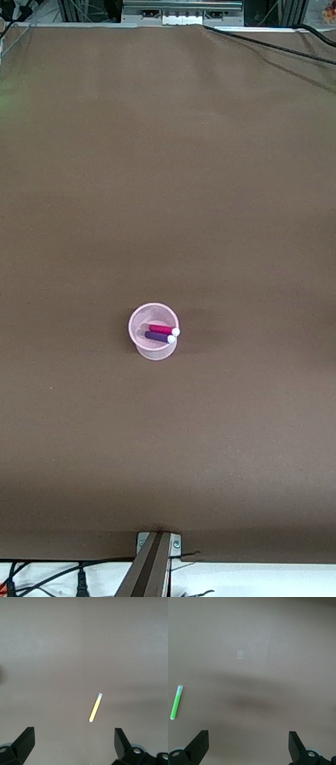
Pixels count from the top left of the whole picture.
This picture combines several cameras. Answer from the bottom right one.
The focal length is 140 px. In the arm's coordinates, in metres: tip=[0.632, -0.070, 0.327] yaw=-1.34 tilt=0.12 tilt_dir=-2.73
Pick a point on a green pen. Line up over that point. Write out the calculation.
Green pen: pixel (176, 702)
Going straight down, the gripper lands at: (252, 681)
Error right in the image: about -0.283 m
Error up in the image: about -0.071 m
Image right, in the arm's axes = (cos(yaw), sin(yaw)) = (cos(-1.34), sin(-1.34)) = (0.229, -0.973)
Image up, in the arm's axes = (-sin(yaw), cos(yaw)) = (0.973, 0.229)
Move = error right * image right + error up * image up = -0.283 * (0.229, -0.973) + (-0.071) * (0.973, 0.229) = (-0.134, 0.259) m
New position = tip + move = (0.632, -0.070) + (-0.134, 0.259) = (0.498, 0.189) m
Length of the move = sqrt((-0.134)^2 + 0.259^2) = 0.292 m
Lined up before the move (within 0.02 m)? 0.292 >= 0.02, so no
